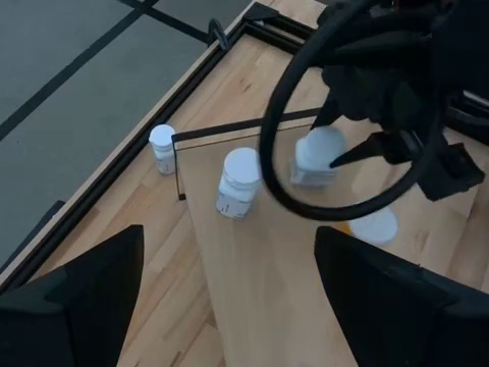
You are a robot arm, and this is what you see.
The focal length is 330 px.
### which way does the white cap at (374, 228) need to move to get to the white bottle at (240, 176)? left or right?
Left.

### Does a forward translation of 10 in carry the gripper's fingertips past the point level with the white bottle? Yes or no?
Yes.

